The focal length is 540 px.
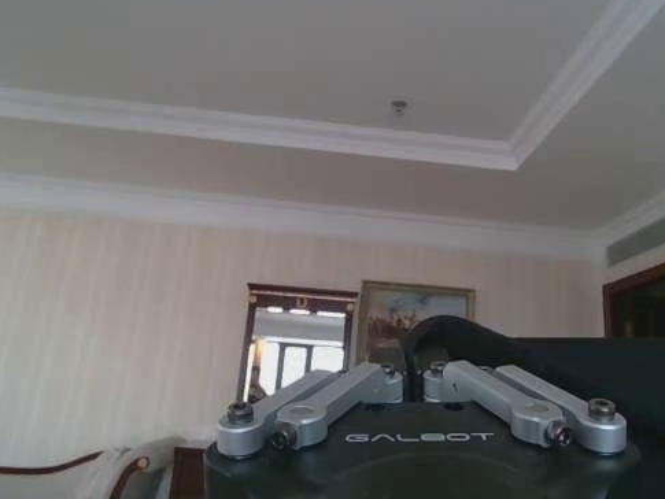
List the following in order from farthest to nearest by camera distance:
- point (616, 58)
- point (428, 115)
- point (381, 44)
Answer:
point (428, 115), point (381, 44), point (616, 58)

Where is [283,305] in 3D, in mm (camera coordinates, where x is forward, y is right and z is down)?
(3649, -322, 365)

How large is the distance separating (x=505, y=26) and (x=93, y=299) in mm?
3006

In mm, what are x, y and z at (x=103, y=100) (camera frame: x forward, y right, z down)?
(2884, -1191, -781)

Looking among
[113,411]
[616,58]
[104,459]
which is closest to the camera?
[616,58]

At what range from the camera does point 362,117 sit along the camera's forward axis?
279.0 centimetres

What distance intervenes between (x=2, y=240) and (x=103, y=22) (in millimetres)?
2115

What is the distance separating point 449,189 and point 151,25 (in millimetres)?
1910

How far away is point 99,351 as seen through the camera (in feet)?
11.739

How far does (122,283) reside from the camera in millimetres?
3689

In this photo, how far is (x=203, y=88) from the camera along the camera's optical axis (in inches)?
105.24

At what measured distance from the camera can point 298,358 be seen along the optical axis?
3.571m

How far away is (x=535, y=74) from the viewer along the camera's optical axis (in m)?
2.273

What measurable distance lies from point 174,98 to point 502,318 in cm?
252.0

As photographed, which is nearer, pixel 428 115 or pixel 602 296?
pixel 428 115

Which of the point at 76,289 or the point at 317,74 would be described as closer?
the point at 317,74

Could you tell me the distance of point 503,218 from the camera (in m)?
3.735

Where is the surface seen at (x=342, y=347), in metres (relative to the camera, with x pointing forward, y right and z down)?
(3.596, 0.068, 0.642)

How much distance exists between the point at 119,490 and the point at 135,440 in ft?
2.419

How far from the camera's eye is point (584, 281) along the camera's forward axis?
3781mm

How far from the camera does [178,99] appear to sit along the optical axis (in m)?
2.805

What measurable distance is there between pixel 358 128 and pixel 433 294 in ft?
4.543
